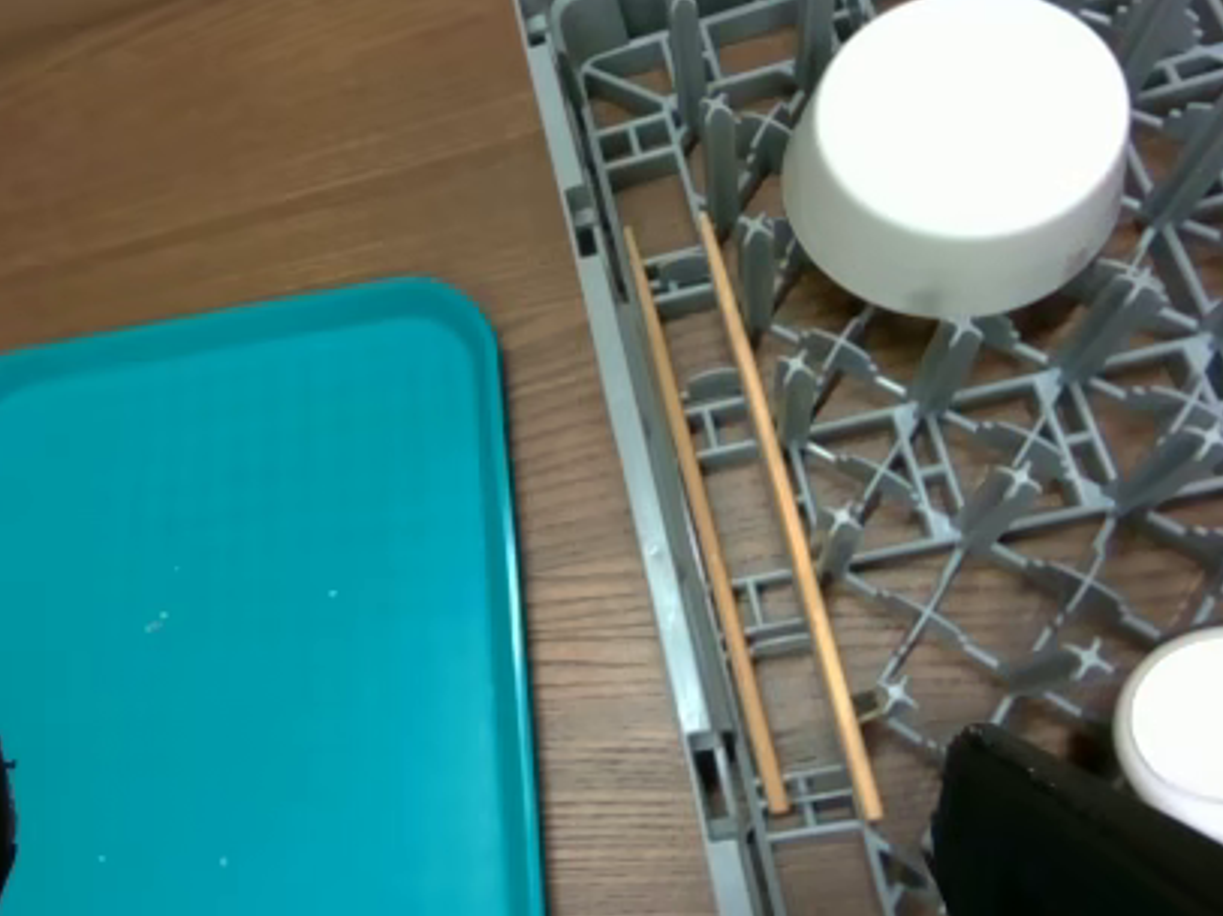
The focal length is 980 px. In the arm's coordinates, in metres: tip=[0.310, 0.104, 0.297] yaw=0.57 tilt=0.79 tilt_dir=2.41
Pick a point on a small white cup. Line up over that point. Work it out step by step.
Small white cup: pixel (956, 149)
Where the gripper would land: (675, 755)
Offset right in the image ~ 0.108 m
Offset up in the image ~ 0.193 m
Image right, in the arm's axes = (cos(yaw), sin(yaw)) = (cos(0.57), sin(0.57)) = (0.842, 0.540)
Image up, in the arm's axes = (-sin(yaw), cos(yaw)) = (-0.540, 0.842)
Move = offset right * image right + offset up * image up = 0.108 * (0.842, 0.540) + 0.193 * (-0.540, 0.842) = (-0.013, 0.221) m
Target = tip + move = (0.310, 0.104) + (-0.013, 0.221) = (0.297, 0.325) m
Length of the move = sqrt((-0.013)**2 + 0.221**2) = 0.221 m
Lined up to begin with (within 0.02 m)? 0.221 >= 0.02, so no
